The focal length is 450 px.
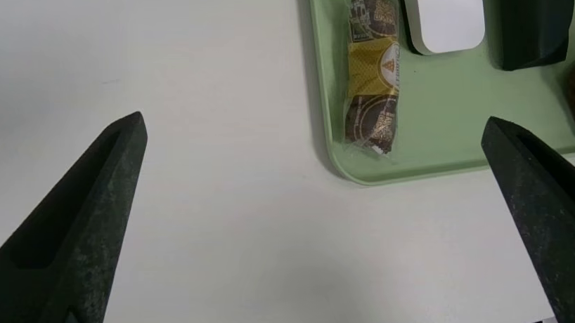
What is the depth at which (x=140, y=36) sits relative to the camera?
306mm

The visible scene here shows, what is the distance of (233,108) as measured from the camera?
1.068 ft

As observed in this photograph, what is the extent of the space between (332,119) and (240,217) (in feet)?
0.33

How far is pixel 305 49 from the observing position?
1.126ft

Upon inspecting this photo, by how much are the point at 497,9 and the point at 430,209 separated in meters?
0.19

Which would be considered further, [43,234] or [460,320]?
[460,320]

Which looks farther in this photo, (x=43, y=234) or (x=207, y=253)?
(x=207, y=253)

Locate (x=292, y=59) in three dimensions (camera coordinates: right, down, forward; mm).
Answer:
(4, -77, 340)

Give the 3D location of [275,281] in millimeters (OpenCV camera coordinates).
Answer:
(-9, 87, 333)

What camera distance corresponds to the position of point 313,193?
34.3cm

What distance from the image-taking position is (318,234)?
344 millimetres

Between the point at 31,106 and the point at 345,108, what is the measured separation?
212mm

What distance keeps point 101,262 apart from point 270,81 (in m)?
0.26

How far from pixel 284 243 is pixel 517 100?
244mm

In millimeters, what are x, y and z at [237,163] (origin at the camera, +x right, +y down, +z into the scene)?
(-36, 1, 326)

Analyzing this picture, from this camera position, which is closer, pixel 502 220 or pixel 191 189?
pixel 191 189

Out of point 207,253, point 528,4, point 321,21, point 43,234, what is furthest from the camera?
point 528,4

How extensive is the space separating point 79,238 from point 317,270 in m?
0.28

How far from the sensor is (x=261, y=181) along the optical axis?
1.086 ft

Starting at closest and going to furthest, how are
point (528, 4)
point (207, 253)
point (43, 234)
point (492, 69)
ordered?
1. point (43, 234)
2. point (207, 253)
3. point (528, 4)
4. point (492, 69)

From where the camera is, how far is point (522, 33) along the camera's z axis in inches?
14.64

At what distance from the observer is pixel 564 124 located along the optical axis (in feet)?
1.37

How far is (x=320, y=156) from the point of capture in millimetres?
345
